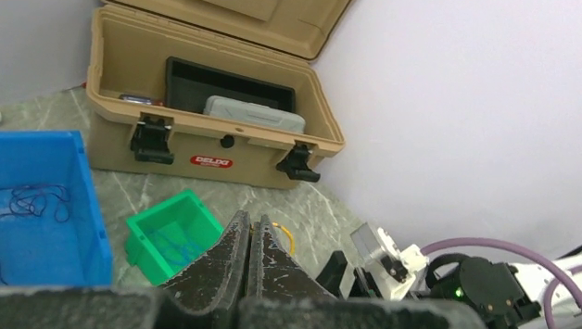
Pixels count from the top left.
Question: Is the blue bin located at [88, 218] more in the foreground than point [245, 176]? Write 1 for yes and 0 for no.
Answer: 1

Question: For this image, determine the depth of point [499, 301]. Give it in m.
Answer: Roughly 0.365 meters

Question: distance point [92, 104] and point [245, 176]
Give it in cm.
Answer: Roughly 31.8 centimeters

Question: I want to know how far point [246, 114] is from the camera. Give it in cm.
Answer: Roughly 72.3 centimeters

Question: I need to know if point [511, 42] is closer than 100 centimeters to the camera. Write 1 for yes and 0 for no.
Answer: 1

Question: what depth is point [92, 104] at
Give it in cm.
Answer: Roughly 52.9 centimeters

